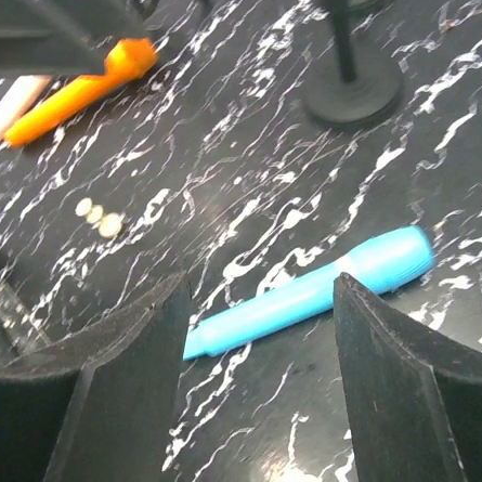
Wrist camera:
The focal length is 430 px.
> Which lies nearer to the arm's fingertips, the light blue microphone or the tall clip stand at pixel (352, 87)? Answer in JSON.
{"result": "light blue microphone"}
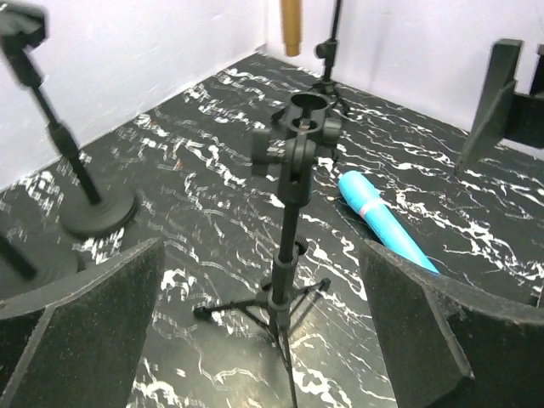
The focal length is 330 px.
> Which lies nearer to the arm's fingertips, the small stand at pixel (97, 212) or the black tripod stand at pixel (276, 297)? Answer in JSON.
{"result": "black tripod stand"}
